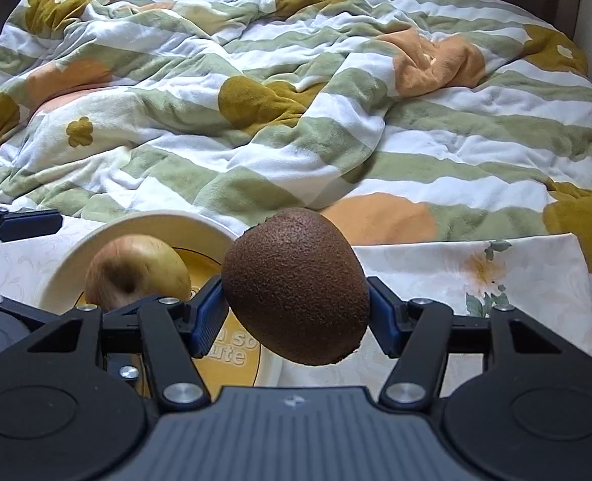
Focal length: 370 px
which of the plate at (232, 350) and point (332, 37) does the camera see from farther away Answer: point (332, 37)
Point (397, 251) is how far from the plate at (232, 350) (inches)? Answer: approx. 5.6 inches
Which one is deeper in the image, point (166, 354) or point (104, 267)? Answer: point (104, 267)
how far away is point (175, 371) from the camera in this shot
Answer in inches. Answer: approx. 2.6 inches
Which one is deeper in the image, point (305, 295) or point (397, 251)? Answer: point (397, 251)
